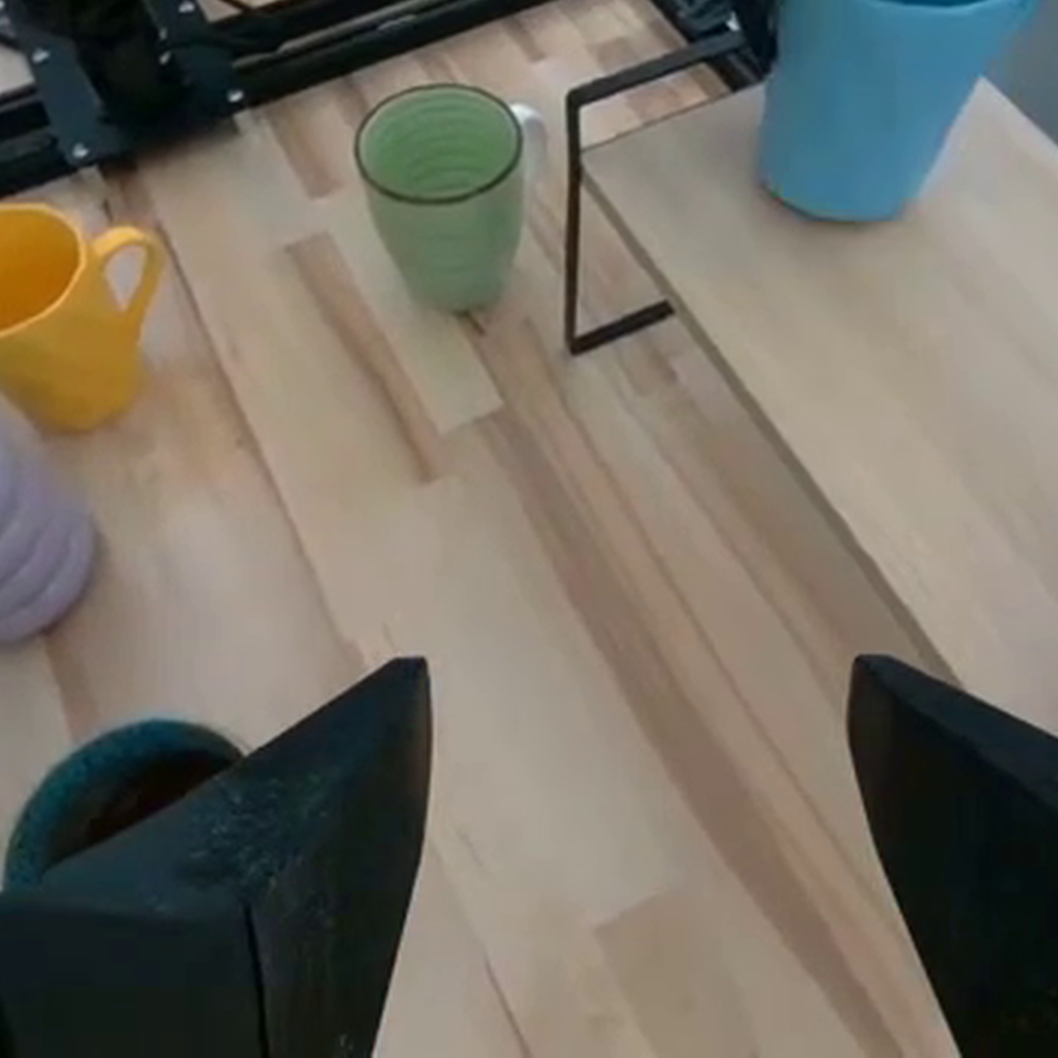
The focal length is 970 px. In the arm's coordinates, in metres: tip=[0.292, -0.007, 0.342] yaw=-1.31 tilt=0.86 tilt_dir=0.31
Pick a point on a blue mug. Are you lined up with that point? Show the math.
Blue mug: at (889, 43)
Going straight down, the gripper lands at: (628, 962)
Error right in the image: about 0.094 m
Error up in the image: about 0.268 m
Image right, in the arm's axes = (cos(yaw), sin(yaw)) = (cos(-1.31), sin(-1.31)) = (0.258, -0.966)
Image up, in the arm's axes = (-sin(yaw), cos(yaw)) = (0.966, 0.258)
Move = error right * image right + error up * image up = 0.094 * (0.258, -0.966) + 0.268 * (0.966, 0.258) = (0.283, -0.022) m
New position = tip + move = (0.292, -0.007) + (0.283, -0.022) = (0.575, -0.029) m
Distance to move = sqrt(0.283^2 + (-0.022)^2) = 0.284 m
Lined up (within 0.02 m)? 0.284 >= 0.02, so no
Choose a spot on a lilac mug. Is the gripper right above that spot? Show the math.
Lilac mug: at (1, 566)
Going straight down, the gripper lands at: (628, 962)
Error right in the image: about -0.283 m
Error up in the image: about 0.159 m
Image right, in the arm's axes = (cos(yaw), sin(yaw)) = (cos(-1.31), sin(-1.31)) = (0.258, -0.966)
Image up, in the arm's axes = (-sin(yaw), cos(yaw)) = (0.966, 0.258)
Move = error right * image right + error up * image up = -0.283 * (0.258, -0.966) + 0.159 * (0.966, 0.258) = (0.081, 0.314) m
New position = tip + move = (0.292, -0.007) + (0.081, 0.314) = (0.373, 0.307) m
Distance to move = sqrt(0.081^2 + 0.314^2) = 0.324 m
Lined up (within 0.02 m)? 0.324 >= 0.02, so no
